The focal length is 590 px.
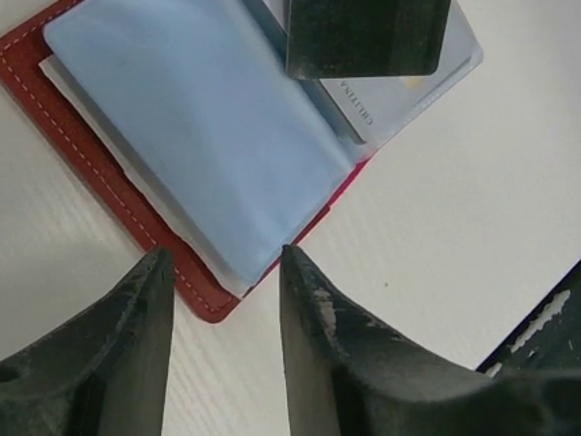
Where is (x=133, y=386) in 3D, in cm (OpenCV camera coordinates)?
(-2.2, 2.4, 8.2)

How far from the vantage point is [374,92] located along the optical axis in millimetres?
201

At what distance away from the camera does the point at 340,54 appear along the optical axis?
7.39 inches

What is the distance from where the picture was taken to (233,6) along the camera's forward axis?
177mm

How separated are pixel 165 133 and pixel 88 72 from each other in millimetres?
27

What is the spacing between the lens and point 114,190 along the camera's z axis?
6.41 inches

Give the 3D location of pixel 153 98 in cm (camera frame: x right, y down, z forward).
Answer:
(-4.0, -3.5, 16.5)

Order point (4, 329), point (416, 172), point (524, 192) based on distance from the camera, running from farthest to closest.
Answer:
point (524, 192) → point (416, 172) → point (4, 329)

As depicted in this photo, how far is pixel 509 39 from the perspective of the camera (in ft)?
0.876

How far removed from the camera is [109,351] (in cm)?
8.1

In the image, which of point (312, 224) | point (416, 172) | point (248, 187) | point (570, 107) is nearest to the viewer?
point (248, 187)

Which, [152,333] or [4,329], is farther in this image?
[4,329]

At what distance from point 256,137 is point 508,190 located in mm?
133

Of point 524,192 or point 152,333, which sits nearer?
point 152,333

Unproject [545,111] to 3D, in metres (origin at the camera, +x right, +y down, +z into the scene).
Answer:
(0.117, -0.049, 0.280)

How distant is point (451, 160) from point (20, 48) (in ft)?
0.555

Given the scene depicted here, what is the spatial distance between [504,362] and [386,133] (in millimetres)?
119

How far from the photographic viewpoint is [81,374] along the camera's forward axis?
72mm

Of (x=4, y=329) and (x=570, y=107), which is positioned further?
(x=570, y=107)

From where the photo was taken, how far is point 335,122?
0.199 metres

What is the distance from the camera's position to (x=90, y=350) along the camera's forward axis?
0.271 ft

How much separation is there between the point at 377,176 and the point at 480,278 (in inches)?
2.69

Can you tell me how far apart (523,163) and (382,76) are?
0.334 feet
